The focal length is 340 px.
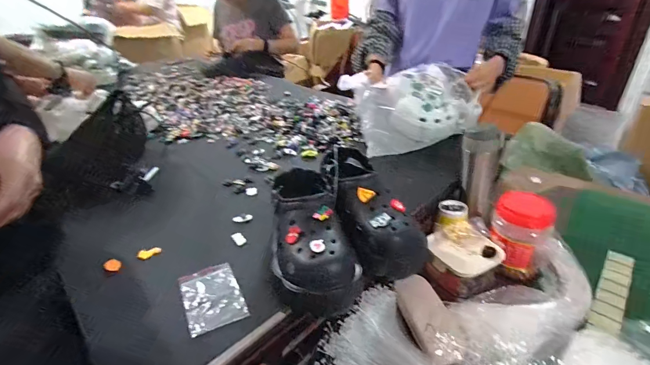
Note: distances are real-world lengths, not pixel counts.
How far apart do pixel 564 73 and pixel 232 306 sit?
2.41 m

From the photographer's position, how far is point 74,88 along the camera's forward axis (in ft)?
3.36

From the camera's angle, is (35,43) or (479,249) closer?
(479,249)

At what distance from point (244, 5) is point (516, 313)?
5.928 feet

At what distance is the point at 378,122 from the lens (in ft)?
2.56

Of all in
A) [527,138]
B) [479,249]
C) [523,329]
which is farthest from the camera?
[527,138]

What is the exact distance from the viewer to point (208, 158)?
82.6 cm

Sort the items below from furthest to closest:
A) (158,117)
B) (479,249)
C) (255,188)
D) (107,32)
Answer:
1. (107,32)
2. (158,117)
3. (255,188)
4. (479,249)

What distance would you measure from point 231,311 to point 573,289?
1.810 feet

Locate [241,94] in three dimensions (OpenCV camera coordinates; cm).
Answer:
(-32.6, -34.6, 132.4)

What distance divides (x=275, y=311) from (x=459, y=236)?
0.35m

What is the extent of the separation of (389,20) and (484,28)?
0.28m

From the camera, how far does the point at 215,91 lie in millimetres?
1334

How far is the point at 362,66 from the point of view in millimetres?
1014

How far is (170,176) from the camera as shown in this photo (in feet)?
2.44

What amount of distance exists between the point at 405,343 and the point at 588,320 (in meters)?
0.31

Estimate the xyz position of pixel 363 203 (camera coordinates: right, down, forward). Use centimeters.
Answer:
(5.8, 3.1, 50.6)

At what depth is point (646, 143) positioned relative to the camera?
1905 mm

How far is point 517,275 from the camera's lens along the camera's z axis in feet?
1.92

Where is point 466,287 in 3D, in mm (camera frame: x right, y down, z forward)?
(240, 179, 574)

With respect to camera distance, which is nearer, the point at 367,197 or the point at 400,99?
the point at 367,197

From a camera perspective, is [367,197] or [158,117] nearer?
[367,197]

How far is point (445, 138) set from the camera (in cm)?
82.4
